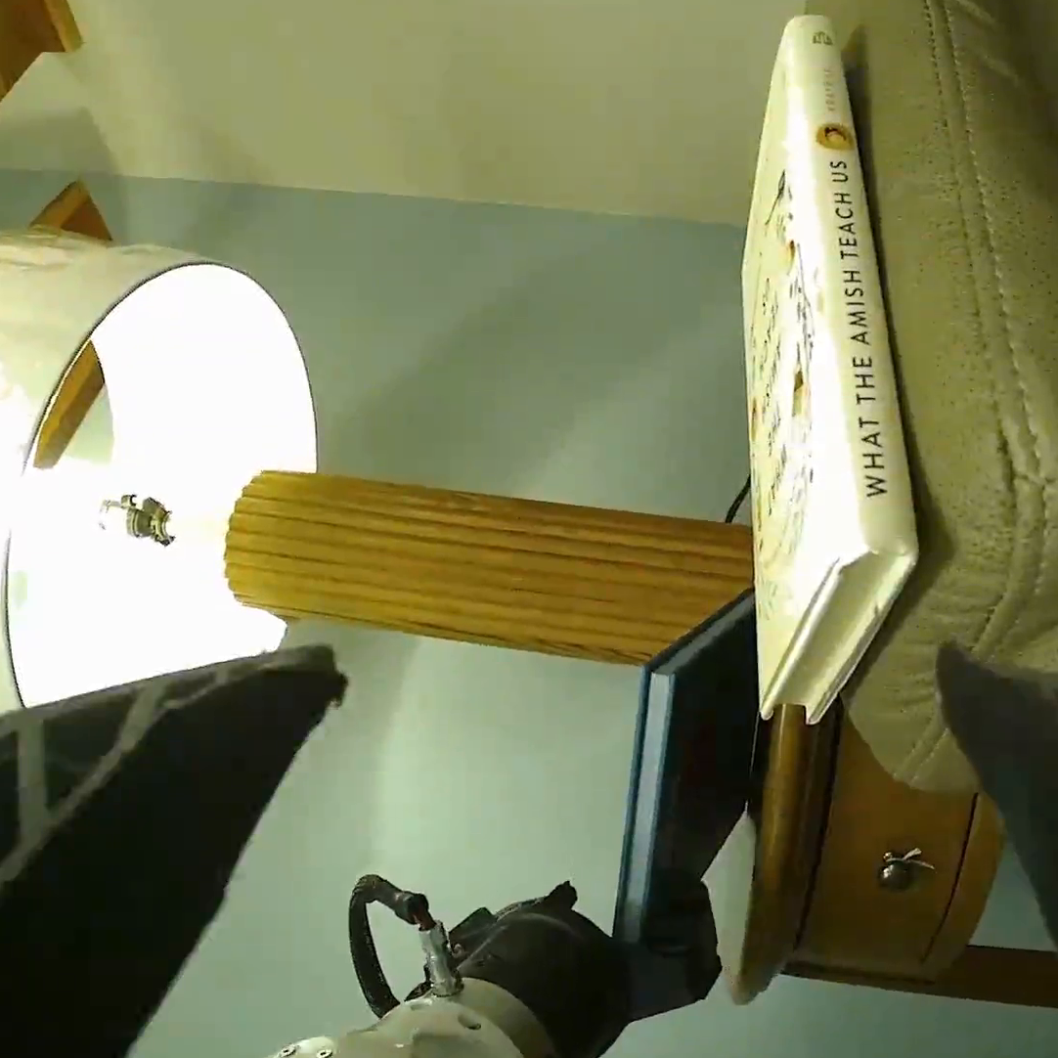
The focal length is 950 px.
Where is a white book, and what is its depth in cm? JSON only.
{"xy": [831, 339], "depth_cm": 23.1}
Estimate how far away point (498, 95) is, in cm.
140.1
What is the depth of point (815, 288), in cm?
24.4
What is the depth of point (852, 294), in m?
0.236
